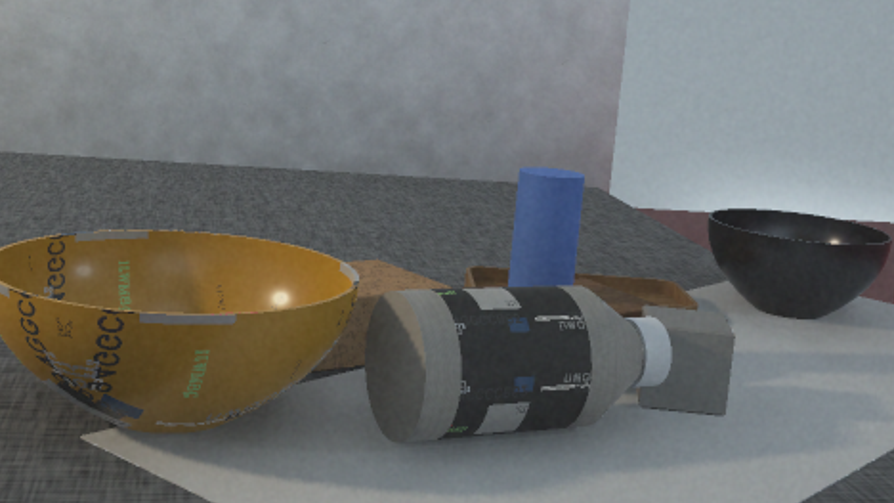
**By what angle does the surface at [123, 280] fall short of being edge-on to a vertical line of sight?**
~26 degrees

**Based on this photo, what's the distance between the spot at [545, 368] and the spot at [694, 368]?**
~0.10 meters

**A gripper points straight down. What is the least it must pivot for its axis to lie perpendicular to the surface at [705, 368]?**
~90 degrees

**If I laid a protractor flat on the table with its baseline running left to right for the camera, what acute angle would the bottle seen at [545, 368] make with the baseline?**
~26 degrees

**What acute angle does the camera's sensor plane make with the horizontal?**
~78 degrees

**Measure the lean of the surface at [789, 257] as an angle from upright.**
~11 degrees

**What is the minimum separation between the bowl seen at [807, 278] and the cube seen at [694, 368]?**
~0.15 meters

